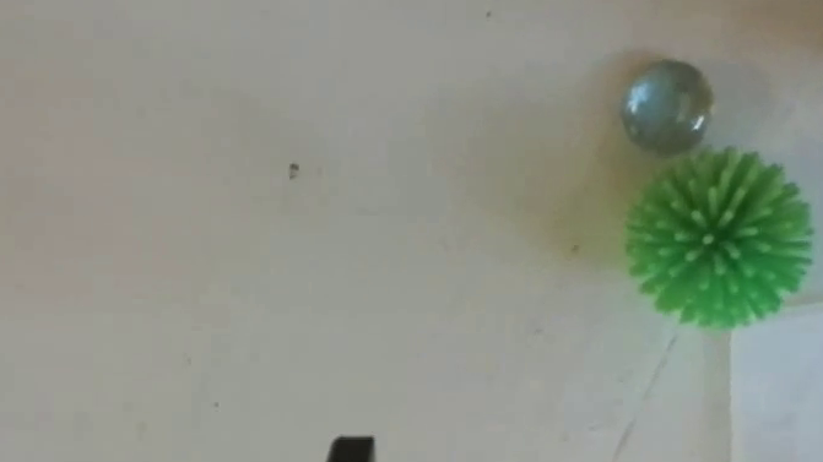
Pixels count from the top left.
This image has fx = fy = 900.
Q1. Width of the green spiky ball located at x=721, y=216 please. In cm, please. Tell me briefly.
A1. 3.6 cm or so.

